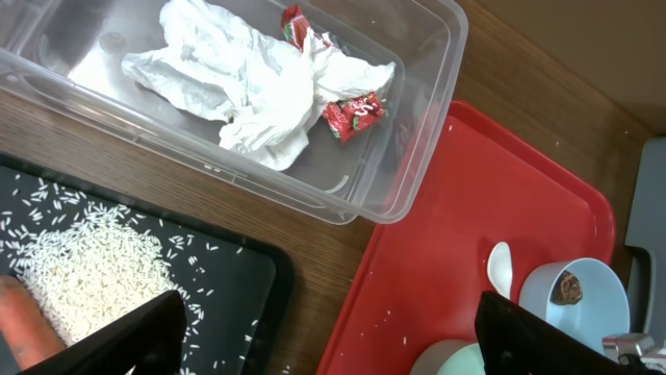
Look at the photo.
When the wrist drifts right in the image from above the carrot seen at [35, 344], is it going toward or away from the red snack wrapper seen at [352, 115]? Toward
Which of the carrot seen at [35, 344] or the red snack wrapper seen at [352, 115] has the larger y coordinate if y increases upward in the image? The red snack wrapper
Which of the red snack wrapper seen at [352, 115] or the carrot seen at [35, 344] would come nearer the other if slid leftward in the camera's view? The red snack wrapper
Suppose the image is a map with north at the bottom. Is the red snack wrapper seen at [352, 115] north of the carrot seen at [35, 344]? No
